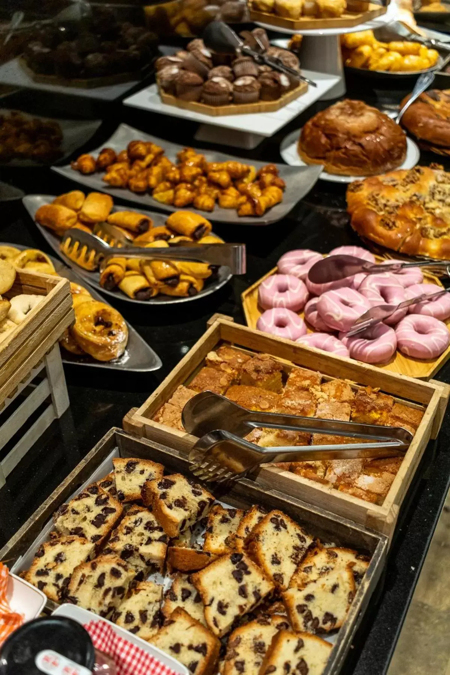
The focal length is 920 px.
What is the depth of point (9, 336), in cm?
102.0
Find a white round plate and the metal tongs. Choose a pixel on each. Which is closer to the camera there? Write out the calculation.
White round plate: pixel (297, 161), depth: about 158.3 cm
Metal tongs: pixel (246, 456), depth: about 101.7 cm
Depths: 101.7 < 158.3
Closer: metal tongs
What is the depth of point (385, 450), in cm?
105.3
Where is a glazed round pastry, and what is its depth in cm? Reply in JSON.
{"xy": [353, 140], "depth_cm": 152.9}
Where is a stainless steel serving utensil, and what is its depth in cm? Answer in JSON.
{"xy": [173, 253], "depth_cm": 126.3}
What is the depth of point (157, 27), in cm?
167.8
